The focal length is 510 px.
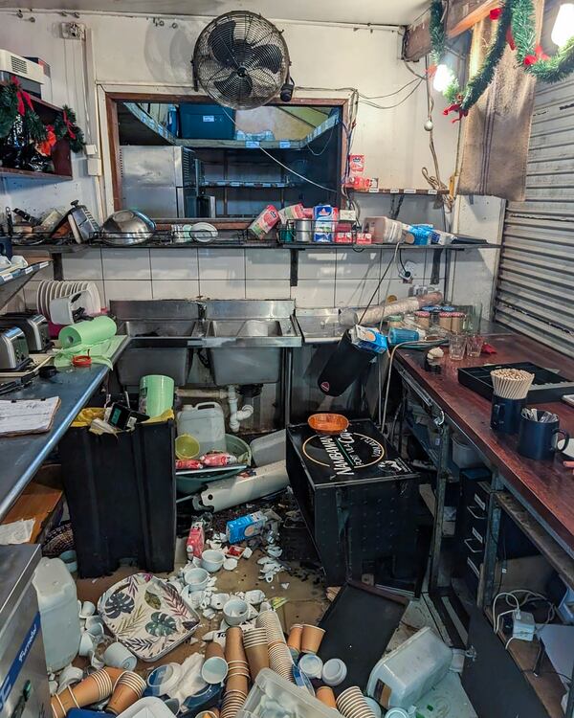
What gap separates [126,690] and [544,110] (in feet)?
10.1

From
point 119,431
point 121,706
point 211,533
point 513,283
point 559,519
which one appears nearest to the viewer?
point 559,519

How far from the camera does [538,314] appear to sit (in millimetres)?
2721

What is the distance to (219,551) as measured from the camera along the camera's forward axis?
7.56ft

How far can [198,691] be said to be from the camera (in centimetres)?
160

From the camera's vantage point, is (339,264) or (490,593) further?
(339,264)

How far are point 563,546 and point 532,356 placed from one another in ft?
4.73

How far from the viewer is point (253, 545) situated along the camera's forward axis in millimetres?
2381

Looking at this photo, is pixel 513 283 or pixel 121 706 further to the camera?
pixel 513 283

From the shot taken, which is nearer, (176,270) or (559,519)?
(559,519)

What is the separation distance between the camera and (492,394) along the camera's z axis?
6.09ft

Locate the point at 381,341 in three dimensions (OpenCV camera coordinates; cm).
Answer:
(46, -9, 250)

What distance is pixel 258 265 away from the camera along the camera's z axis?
3.11 metres

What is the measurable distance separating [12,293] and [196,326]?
985 millimetres

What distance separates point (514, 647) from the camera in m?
1.40

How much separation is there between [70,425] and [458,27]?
226 cm

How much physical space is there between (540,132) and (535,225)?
465mm

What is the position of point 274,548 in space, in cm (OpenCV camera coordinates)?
(-6, 88, 235)

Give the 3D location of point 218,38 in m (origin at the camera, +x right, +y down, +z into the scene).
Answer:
(-0.33, -1.55, 2.46)

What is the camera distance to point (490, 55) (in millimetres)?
1915

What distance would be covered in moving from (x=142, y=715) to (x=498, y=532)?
114 centimetres

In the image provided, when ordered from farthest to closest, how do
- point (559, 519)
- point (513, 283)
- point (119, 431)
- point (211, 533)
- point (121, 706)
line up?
point (513, 283) > point (211, 533) > point (119, 431) > point (121, 706) > point (559, 519)

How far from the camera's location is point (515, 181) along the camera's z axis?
1.99 metres
